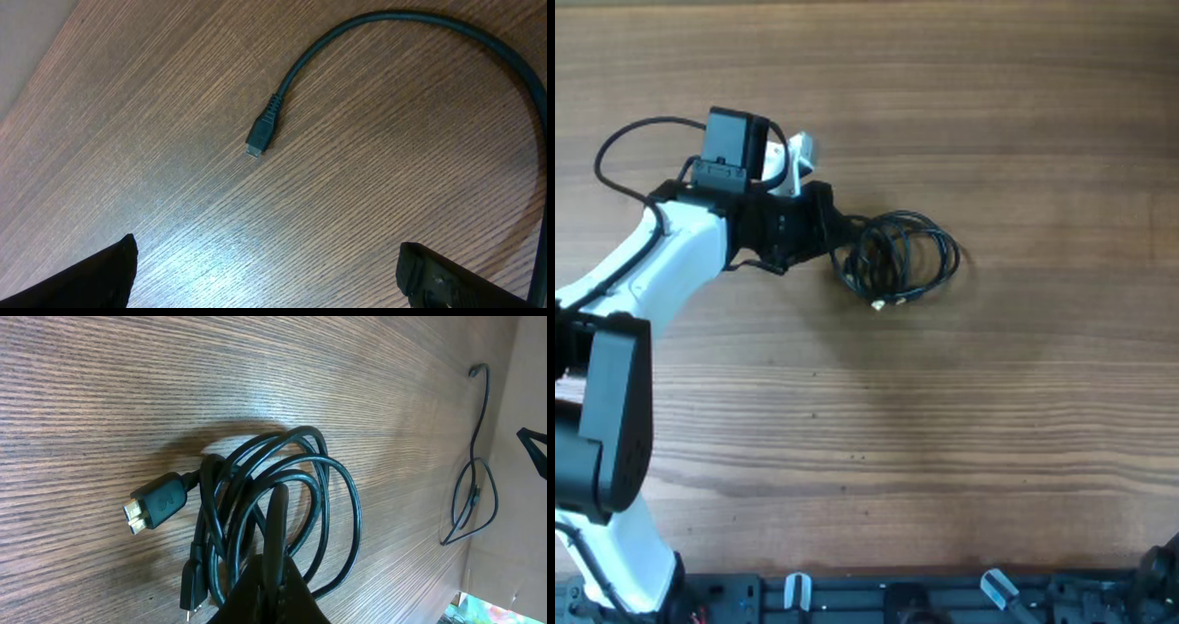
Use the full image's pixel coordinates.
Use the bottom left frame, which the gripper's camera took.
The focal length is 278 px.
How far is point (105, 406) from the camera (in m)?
0.111
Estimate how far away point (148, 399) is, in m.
0.122
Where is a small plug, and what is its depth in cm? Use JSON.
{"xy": [192, 594], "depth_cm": 12.5}
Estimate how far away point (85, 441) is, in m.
0.109
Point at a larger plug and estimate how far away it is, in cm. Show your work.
Pixel: (158, 504)
Opposite edges: (127, 519), (185, 487)
Size in the image = sqrt((185 - 127)^2 + (519 - 487)^2) = 66 px
True size: about 2.6 cm
Depth = focal length * true size / size in the image = 278 * 2.6 / 66 = 11.0 cm
